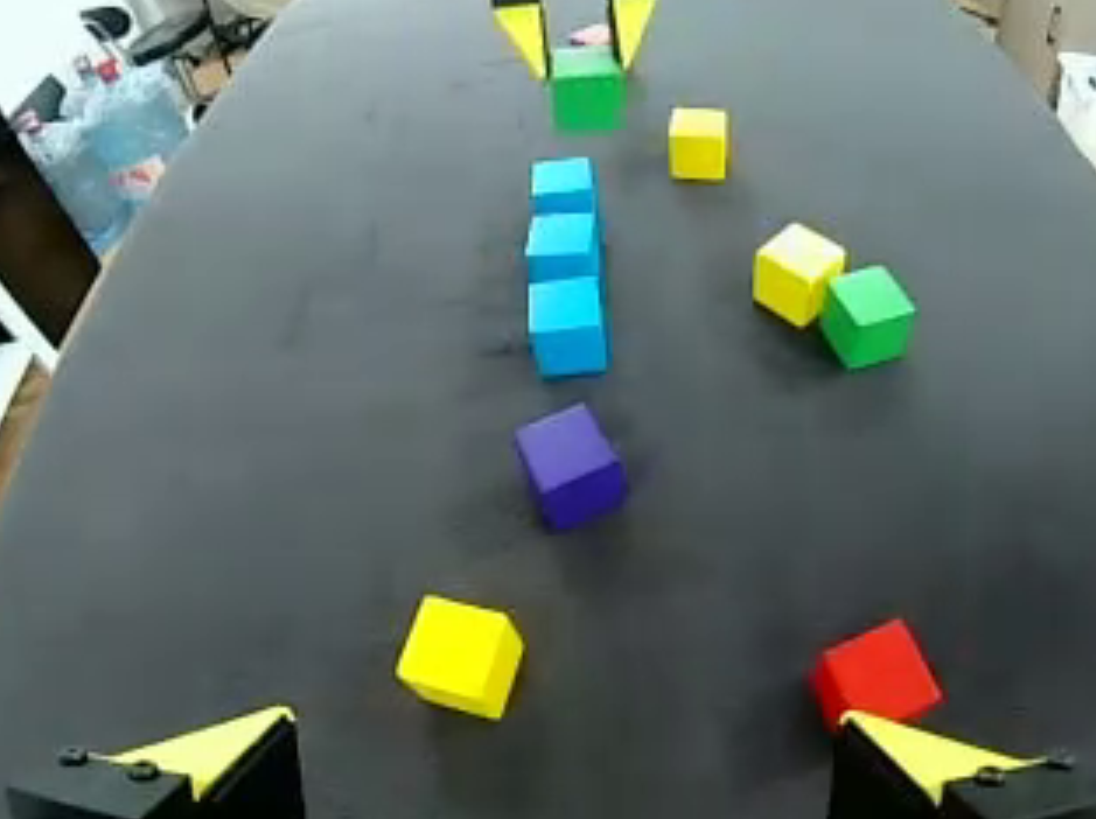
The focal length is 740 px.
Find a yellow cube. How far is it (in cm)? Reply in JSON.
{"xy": [463, 649], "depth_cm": 23.1}
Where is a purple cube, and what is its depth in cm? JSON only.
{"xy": [572, 463], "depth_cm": 26.5}
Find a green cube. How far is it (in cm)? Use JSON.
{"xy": [866, 316], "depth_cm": 28.5}
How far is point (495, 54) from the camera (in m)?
0.521
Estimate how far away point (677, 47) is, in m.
0.492
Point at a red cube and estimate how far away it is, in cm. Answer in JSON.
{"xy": [873, 673], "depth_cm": 20.8}
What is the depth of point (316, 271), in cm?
39.4
